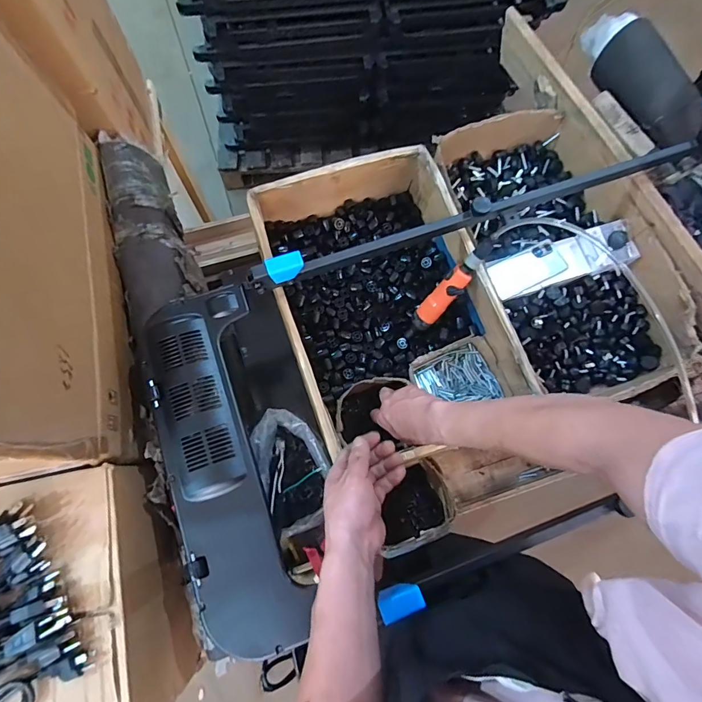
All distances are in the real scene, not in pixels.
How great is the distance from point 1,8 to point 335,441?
2.357ft

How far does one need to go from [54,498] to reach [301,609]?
346 millimetres

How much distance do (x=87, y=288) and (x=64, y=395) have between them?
0.17 m

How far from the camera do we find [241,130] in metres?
1.54

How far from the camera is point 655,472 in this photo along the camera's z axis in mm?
319

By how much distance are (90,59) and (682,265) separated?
1.08m

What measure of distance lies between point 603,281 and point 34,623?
103.9 cm

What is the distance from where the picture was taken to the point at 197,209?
1.34 meters

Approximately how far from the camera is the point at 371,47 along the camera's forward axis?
125.9cm

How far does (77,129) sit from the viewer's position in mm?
648

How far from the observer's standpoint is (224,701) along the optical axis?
1.24 meters

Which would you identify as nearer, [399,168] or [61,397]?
[61,397]

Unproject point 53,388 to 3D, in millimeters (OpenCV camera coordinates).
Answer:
(-326, 42, 451)

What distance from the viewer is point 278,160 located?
1637 mm

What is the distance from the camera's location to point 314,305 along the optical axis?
0.80 meters

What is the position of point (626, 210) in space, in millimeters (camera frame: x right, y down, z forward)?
(543, -277, 813)

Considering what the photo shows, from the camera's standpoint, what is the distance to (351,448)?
1.784 ft

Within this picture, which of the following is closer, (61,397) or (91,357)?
(61,397)

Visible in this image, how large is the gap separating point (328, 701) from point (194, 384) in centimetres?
39.1

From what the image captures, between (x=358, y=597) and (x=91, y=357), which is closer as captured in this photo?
(x=358, y=597)

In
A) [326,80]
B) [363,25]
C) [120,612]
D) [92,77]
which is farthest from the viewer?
[326,80]

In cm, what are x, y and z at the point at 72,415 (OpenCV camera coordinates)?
(-32.1, 7.5, 47.3)

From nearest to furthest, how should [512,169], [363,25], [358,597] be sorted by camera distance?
[358,597], [512,169], [363,25]
